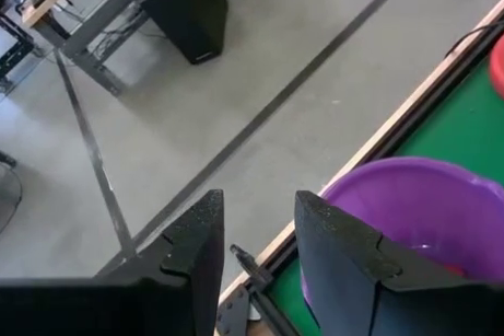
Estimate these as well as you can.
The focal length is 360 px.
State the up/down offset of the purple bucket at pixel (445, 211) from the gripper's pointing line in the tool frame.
The purple bucket is 11.4 cm down.
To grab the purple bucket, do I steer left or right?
Right, as far as I can tell.
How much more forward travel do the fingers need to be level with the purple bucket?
Around 18.8 cm to go.
